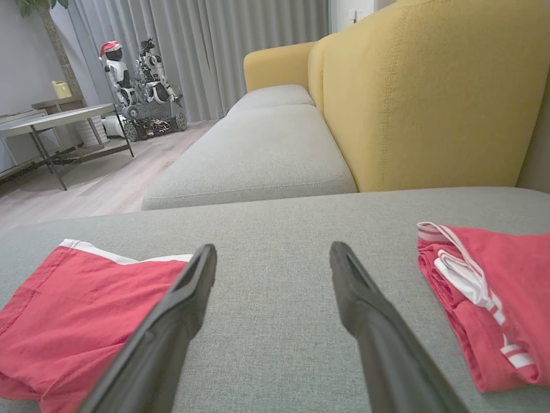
Query: How far is the point at <362, 237> to the point at <415, 210>?
A: 21.9 centimeters
B: 11.2 centimeters
C: 5.8 centimeters
D: 2.9 centimeters
Result: B
Query: whether the point at <101, 304> is farther from the viewer than the point at <490, 353>
A: No
B: Yes
Result: B
Query: farther from camera: the point at <415, 210> or the point at <140, 74>?
A: the point at <140, 74>
B: the point at <415, 210>
Result: A
Query: From where the camera is, is the point at <106, 121> the more distant one compared to the point at <362, 237>?
A: Yes
B: No
Result: A
Query: How far from the camera would you say the point at <505, 319> is?
A: 19.4 centimeters
B: 36.7 centimeters
Result: A
Query: Tell me the distance between the point at <140, 74> and the point at <101, 304>.
A: 1756.5 centimeters
B: 806.9 centimeters
C: 370.7 centimeters
D: 3823.6 centimeters
Result: C
Query: Straight-line distance, the point at <490, 353> to the point at <505, 319>?
A: 1.7 centimeters
B: 0.7 centimeters
C: 1.1 centimeters
D: 2.7 centimeters
Result: D
